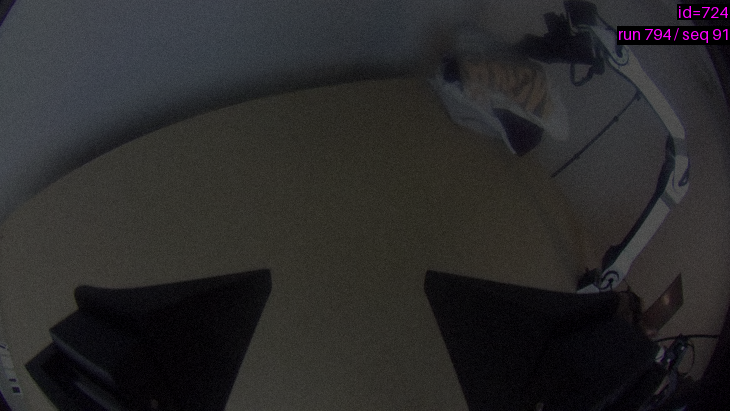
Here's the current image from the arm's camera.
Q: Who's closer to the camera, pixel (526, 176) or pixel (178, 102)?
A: pixel (178, 102)
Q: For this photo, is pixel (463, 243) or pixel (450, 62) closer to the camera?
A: pixel (463, 243)
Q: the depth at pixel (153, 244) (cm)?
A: 22.3
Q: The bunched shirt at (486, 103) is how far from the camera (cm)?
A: 47.5
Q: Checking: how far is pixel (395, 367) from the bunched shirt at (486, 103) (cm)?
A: 52.5
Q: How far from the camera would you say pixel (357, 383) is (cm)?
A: 22.2
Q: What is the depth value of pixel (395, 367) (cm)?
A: 24.0
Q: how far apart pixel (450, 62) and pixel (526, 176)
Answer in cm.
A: 33.9
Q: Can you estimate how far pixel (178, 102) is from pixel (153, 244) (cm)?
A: 38.1
